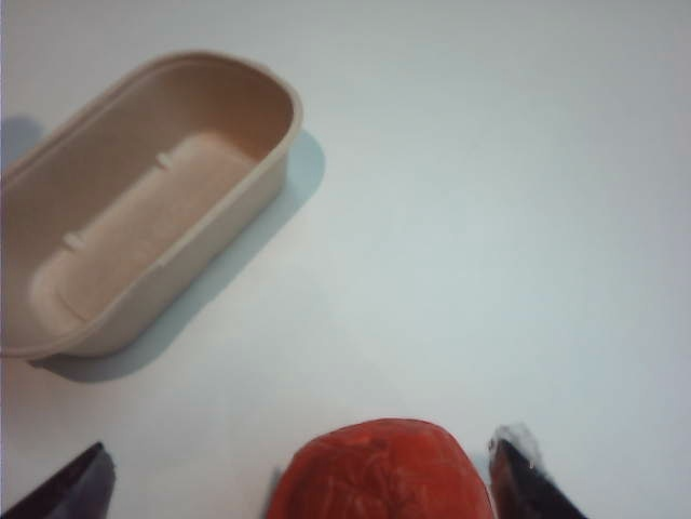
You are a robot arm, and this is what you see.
1. which way must the beige moulded-pulp lunchbox near (123,204) travel sideways to end up centred in the photo?
right
2. Answer left or right: which side of the hand is the wrinkled reddish-orange fruit near (390,467) on in the photo?
right
3. For the gripper to back away from the wrinkled reddish-orange fruit near (390,467), is the correct image-space direction up or down?
up
4. To be placed on the wrinkled reddish-orange fruit near (390,467), does the beige moulded-pulp lunchbox near (123,204) have to go down or up in the frame?
down
5. With respect to the camera, is the wrinkled reddish-orange fruit near (390,467) moved farther or closer when it's brought to the beige moulded-pulp lunchbox near (123,204)?
farther
